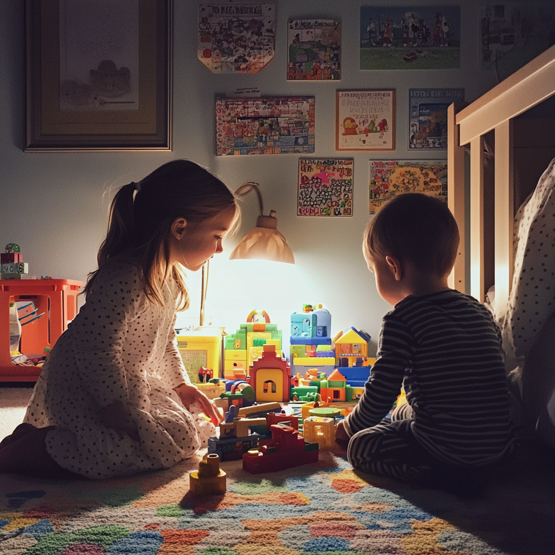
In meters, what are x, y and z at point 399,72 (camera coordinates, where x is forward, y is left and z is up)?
(2.10, -0.45, 0.76)

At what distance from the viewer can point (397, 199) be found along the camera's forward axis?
3.28 ft

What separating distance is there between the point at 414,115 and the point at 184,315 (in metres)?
1.14

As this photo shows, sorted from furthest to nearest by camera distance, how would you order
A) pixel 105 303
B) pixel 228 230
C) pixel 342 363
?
pixel 342 363 > pixel 228 230 > pixel 105 303

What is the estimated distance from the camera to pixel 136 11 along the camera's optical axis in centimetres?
210

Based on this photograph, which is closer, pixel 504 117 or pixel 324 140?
pixel 504 117

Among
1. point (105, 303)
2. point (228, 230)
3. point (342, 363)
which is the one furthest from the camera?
point (342, 363)

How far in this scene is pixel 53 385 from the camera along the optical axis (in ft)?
3.46

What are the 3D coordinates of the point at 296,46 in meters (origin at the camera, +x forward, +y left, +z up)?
(2.11, -0.07, 0.86)

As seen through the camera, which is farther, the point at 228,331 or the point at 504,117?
the point at 228,331

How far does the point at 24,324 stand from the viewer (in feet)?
6.45

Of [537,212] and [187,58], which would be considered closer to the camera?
[537,212]

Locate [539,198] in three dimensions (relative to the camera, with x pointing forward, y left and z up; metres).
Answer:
(1.07, -0.50, 0.15)

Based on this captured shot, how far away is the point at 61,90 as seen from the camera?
212cm

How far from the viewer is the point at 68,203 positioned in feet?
7.09

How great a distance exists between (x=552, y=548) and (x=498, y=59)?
1862mm

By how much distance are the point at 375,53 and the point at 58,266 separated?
56.9 inches

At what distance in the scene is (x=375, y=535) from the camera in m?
0.70

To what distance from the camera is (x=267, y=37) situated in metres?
2.10

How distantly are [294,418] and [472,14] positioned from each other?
1.70 metres

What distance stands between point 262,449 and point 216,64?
1583 mm

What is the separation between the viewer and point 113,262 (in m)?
1.04

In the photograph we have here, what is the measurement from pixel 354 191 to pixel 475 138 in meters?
0.71
